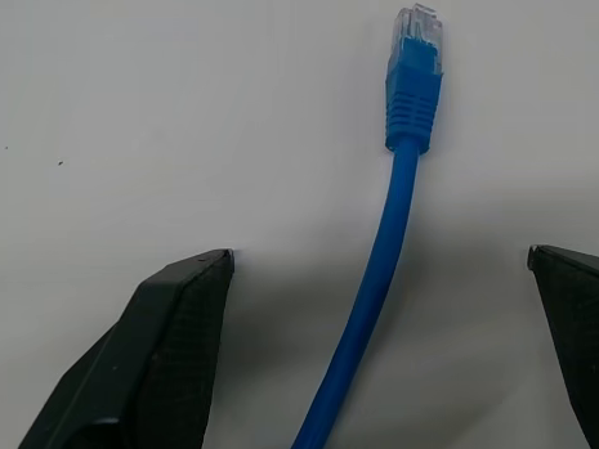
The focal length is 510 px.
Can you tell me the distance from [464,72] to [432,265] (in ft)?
0.159

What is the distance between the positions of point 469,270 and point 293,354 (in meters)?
0.039

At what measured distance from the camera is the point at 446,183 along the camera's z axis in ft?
0.354

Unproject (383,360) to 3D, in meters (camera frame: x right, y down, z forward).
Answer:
(0.016, 0.026, 0.097)

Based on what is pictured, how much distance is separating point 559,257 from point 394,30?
6.5 centimetres

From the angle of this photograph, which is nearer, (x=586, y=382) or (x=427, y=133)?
(x=586, y=382)

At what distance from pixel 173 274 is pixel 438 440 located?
0.187ft

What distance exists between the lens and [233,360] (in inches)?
3.83

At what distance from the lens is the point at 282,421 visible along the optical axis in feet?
0.307

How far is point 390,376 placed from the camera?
96 millimetres

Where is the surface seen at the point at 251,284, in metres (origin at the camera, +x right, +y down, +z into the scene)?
(-0.009, 0.012, 0.102)

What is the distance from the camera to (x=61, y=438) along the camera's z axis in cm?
5.9

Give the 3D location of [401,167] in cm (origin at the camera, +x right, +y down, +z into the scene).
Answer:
(2.0, -1.1, 10.0)

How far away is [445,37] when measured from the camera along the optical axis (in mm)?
121

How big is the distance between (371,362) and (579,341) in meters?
0.037

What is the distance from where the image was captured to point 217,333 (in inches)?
3.32

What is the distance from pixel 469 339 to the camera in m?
0.098

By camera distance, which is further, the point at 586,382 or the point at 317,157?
the point at 317,157

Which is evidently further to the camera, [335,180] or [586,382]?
[335,180]

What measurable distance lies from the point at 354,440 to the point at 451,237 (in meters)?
0.044

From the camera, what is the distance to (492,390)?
95 millimetres
